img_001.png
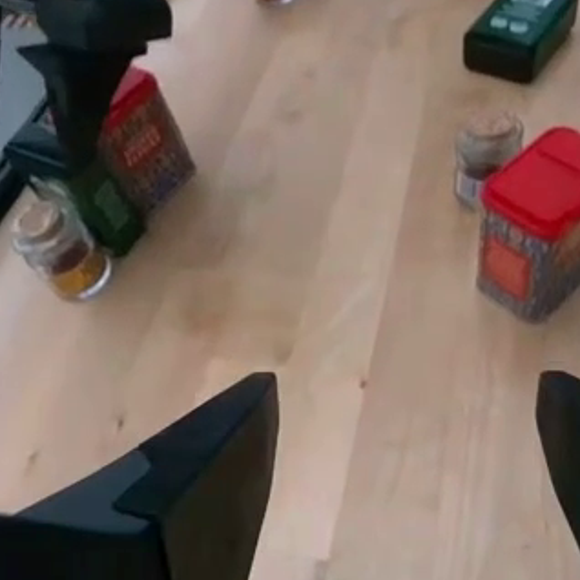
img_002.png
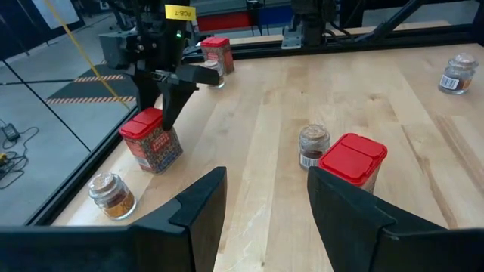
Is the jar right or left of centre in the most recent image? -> Right
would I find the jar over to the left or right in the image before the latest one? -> Left
